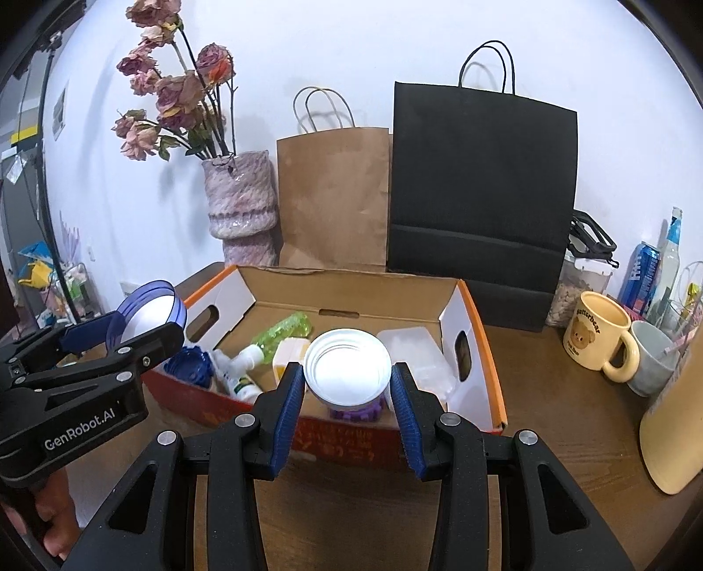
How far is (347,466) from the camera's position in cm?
18.8

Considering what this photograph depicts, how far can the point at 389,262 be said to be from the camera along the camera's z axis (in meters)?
0.37

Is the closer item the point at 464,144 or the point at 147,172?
the point at 464,144

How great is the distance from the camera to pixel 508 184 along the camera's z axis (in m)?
0.27

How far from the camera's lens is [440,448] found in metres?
0.07

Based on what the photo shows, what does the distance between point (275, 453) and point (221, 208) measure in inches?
16.71

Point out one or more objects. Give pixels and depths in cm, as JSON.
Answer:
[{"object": "smaller white cap", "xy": [347, 367], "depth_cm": 12.1}, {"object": "bench", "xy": [549, 422], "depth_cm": 19.7}, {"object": "orange carton", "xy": [473, 318], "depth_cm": 24.8}]

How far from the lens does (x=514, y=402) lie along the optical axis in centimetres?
22.9

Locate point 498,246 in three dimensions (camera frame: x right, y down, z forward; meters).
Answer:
(0.195, -0.067, 0.307)

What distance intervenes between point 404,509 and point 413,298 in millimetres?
255

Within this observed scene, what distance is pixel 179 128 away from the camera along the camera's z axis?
290mm

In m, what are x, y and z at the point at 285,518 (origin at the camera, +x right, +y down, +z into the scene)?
(-0.045, 0.162, 0.146)

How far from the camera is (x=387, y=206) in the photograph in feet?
1.24

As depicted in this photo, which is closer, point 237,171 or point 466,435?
point 466,435

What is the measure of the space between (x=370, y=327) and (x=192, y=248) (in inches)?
22.08

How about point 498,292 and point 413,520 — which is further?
point 498,292

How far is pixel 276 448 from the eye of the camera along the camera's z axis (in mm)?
66

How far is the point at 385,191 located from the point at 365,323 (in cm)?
19.3
